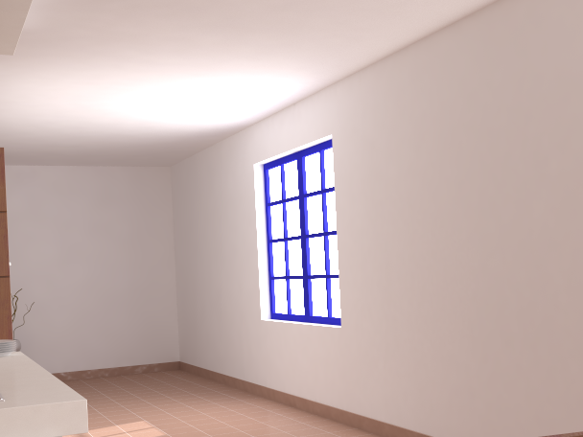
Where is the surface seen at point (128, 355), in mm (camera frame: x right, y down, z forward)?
(-1950, 1640, 10323)

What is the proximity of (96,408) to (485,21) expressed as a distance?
5055mm

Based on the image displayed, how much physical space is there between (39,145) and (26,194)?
5.23 ft

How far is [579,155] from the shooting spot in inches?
151

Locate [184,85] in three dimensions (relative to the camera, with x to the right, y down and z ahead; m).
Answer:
(-0.75, -0.94, 6.17)

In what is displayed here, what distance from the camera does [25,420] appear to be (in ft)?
8.25

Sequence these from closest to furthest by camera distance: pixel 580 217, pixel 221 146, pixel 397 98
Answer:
pixel 580 217 < pixel 397 98 < pixel 221 146

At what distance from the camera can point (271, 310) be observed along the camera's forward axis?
25.7 feet

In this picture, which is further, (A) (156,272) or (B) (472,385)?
(A) (156,272)

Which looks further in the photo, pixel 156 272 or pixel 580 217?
pixel 156 272

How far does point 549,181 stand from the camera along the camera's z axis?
403 cm

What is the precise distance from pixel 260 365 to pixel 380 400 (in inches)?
92.9

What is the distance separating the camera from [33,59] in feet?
17.5

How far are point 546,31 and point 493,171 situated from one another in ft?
2.57

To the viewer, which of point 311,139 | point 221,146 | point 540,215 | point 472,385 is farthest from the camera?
point 221,146

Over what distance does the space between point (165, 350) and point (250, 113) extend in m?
4.21

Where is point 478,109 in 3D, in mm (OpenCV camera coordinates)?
(1015, -590, 4571)

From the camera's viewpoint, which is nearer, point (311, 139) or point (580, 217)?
point (580, 217)

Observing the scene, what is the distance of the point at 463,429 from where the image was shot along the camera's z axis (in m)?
4.75

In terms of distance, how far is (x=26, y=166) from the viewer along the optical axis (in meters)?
10.1

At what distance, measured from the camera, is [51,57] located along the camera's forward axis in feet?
17.3

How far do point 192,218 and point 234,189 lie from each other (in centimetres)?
155

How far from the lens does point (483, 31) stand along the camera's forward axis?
452 cm
